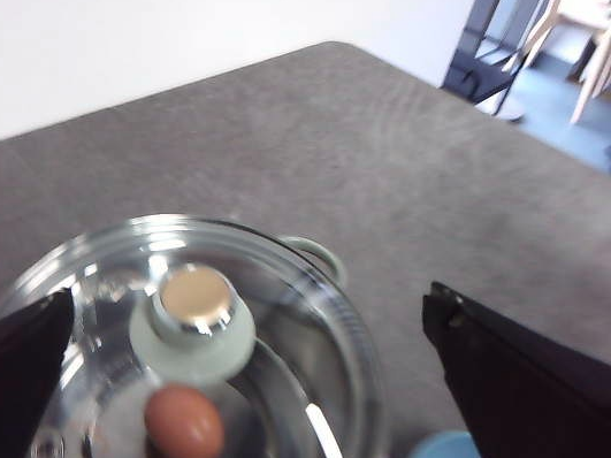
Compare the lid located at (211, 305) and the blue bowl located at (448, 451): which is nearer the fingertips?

lid

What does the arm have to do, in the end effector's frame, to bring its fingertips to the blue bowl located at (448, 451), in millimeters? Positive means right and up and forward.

140, -230, 172

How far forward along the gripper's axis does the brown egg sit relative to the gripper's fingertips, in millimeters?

153

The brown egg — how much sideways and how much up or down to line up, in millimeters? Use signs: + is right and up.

-43, -190

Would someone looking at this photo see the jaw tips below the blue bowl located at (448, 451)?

no

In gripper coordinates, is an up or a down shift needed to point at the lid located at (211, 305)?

down

